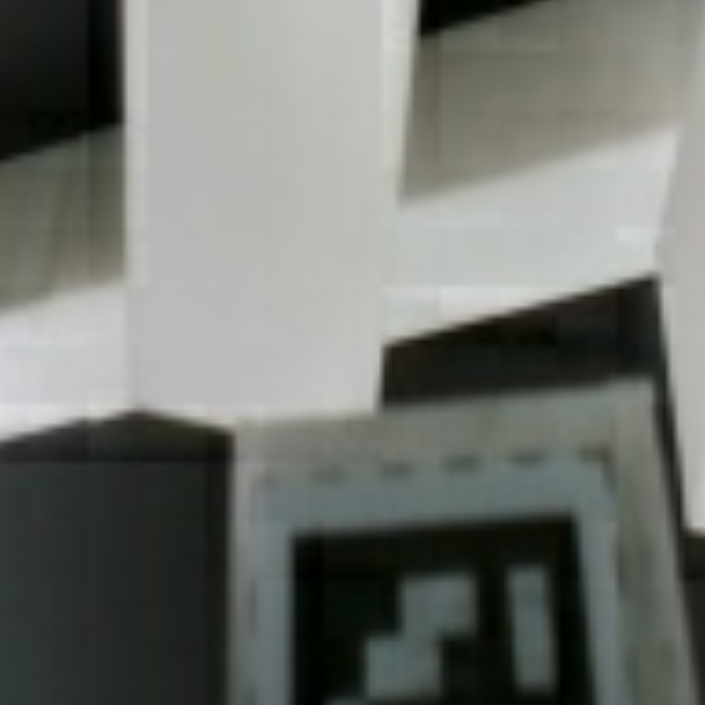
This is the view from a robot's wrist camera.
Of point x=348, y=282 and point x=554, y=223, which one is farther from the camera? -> Probably point x=554, y=223.
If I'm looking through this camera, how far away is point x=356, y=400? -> It's about 14 cm away.
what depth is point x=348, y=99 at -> Looks like 13 cm.
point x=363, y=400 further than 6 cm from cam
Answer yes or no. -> yes
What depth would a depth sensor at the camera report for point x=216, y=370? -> Roughly 14 cm from the viewpoint.
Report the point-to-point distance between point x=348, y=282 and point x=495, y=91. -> Looks like 11 cm.
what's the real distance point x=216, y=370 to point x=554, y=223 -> roughly 10 cm
